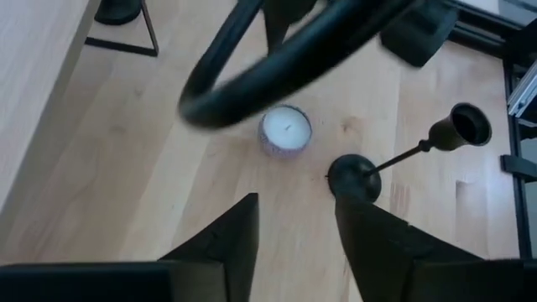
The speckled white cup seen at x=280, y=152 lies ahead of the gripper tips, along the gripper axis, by 19.6 cm.
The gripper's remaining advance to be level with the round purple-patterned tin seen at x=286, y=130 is 20.4 cm.
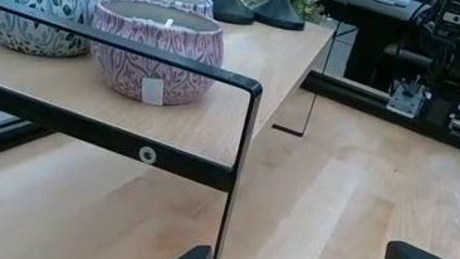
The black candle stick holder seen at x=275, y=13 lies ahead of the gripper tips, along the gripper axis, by 36.4 cm.
